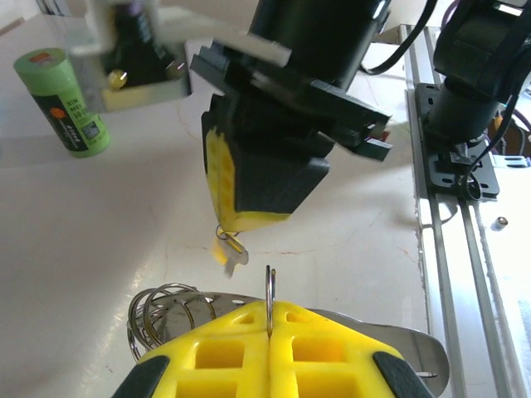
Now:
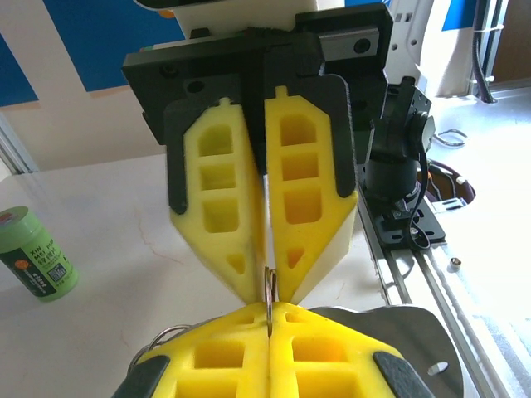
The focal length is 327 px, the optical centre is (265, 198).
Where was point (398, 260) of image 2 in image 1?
[441, 204]
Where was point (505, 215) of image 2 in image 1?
out of view
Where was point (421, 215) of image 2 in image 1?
[479, 166]
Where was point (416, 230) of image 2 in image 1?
[472, 180]
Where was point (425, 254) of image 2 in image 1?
[471, 205]
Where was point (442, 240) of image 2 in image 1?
[494, 196]
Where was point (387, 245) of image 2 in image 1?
[433, 187]
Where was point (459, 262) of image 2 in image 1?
[506, 222]
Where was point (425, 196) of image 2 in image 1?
[487, 146]
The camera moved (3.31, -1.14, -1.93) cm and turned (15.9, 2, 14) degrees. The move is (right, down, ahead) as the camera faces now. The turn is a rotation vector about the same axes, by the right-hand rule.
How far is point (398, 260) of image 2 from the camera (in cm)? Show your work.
Same point in image 1: (441, 204)
Lens distortion: small
Without the rotation = (441, 204) rotated by (-15.9, -2, -14) degrees = (438, 253)
Disparity in x = 438 - 398 = 40 px
Pixels from centre = 438 - 265 = 173 px
Depth = (focal length * move right - pixels from centre * move ahead) / disparity = (327 * 3.31 - 173 * (-1.93)) / 40 = (1082.37 - (-333.89)) / 40 = 1416.26 / 40 = 35.4 cm
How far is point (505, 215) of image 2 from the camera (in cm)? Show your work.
Same point in image 1: out of view, so can't triangulate
Estimated depth: about 37.1 cm
